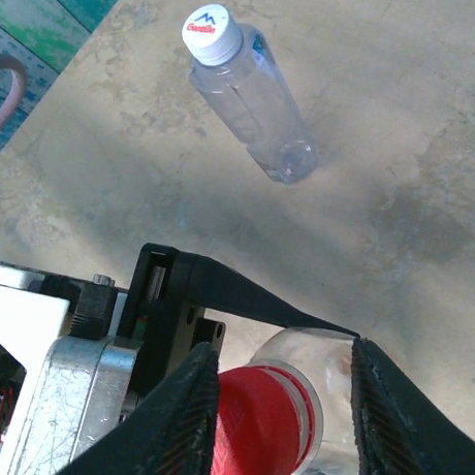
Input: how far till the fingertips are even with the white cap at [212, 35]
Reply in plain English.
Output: Still 186 mm.
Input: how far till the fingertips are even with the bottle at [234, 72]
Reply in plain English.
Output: Still 197 mm.
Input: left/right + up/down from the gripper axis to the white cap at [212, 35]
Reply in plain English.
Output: The gripper should go 43 mm left and 62 mm up.
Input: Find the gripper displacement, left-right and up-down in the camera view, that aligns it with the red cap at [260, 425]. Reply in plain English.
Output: Jog 6 mm left and 14 mm down.
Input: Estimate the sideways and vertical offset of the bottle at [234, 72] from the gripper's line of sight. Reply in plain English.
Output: Shift 32 mm left and 40 mm up.
